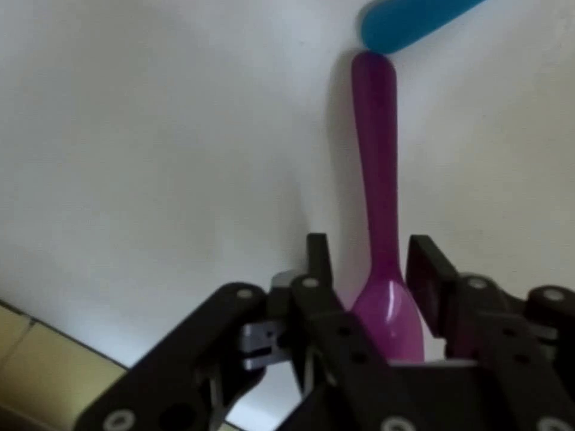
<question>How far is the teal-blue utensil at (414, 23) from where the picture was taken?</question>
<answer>18.6 cm</answer>
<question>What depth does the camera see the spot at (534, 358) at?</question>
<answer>8.8 cm</answer>
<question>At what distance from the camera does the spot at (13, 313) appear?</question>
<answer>13.8 cm</answer>
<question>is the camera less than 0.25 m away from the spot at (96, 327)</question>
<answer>yes</answer>
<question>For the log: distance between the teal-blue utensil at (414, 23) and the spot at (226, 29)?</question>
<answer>8.6 cm</answer>
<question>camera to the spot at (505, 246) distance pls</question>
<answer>25.0 cm</answer>
